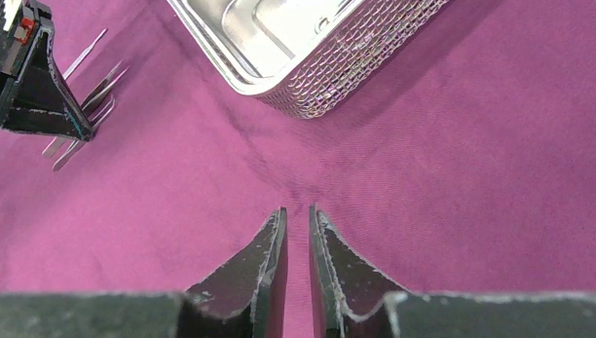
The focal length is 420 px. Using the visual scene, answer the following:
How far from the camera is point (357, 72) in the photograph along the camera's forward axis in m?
0.268

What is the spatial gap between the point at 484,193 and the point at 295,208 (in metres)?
0.116

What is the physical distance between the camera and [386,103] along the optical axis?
272 mm

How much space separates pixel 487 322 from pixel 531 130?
22.6 centimetres

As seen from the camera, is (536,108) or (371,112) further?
(371,112)

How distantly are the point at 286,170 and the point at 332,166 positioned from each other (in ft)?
0.113

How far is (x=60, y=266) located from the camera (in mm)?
374

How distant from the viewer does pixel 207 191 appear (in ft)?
1.051

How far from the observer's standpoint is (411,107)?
0.263 m

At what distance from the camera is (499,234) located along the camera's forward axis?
0.216 m

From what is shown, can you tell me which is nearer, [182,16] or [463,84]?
[463,84]

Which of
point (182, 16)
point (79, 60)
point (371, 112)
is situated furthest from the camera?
point (79, 60)

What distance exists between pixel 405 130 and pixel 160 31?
281 millimetres

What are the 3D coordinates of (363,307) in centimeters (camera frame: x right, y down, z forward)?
(1.1, 2.2, 6.8)

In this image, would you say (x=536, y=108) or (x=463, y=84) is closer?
(x=536, y=108)

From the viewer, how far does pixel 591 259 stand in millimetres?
194

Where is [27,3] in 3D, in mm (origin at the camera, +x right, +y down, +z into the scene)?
(-213, -130, 331)

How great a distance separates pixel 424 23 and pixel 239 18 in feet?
0.534

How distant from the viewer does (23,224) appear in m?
0.421

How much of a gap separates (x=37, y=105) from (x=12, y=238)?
0.151 m

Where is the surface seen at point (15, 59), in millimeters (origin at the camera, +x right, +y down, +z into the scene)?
(-220, -85, 327)

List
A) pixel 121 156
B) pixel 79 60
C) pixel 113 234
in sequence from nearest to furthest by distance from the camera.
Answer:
1. pixel 113 234
2. pixel 121 156
3. pixel 79 60

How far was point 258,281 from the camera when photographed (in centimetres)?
8.4
